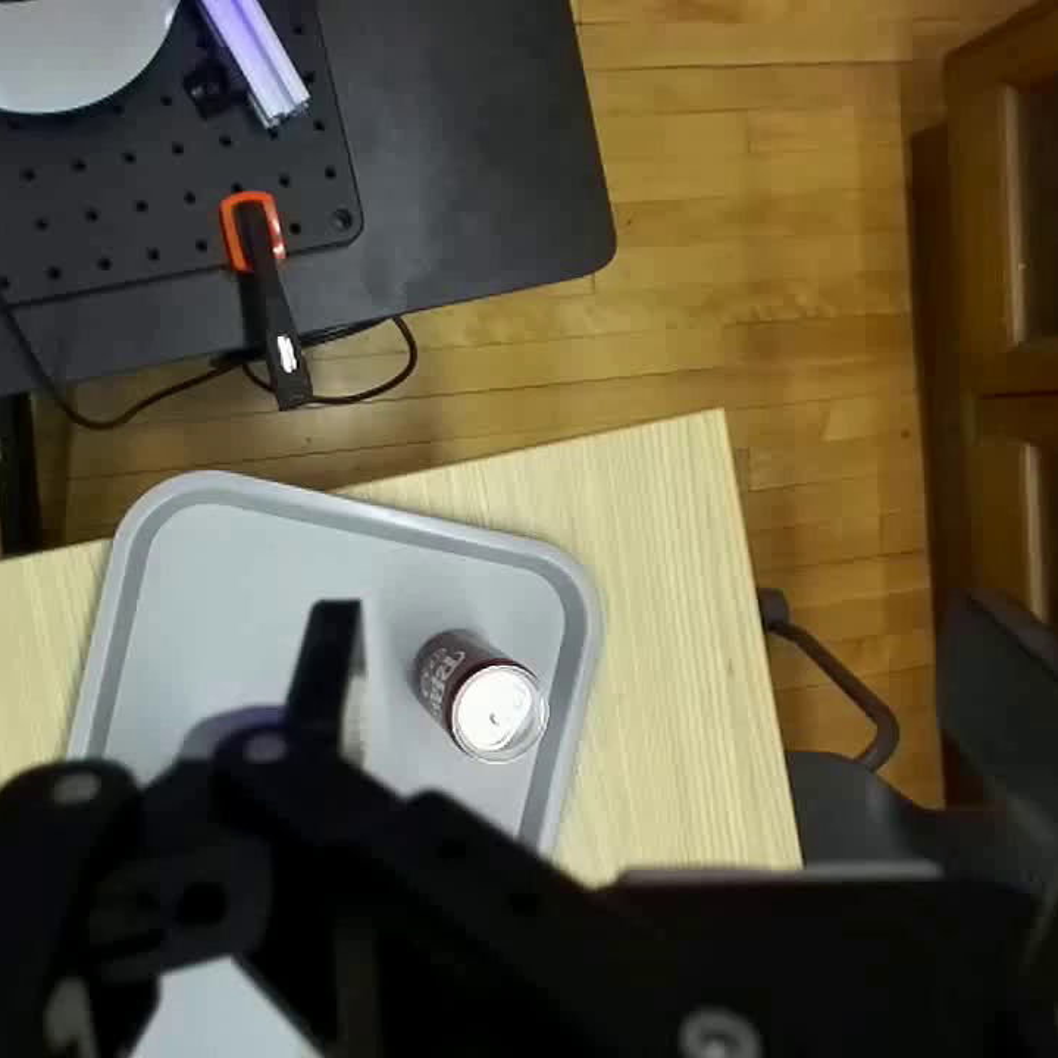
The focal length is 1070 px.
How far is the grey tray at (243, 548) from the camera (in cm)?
65.8
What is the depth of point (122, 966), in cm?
10.1
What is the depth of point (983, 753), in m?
0.150
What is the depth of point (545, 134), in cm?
62.6
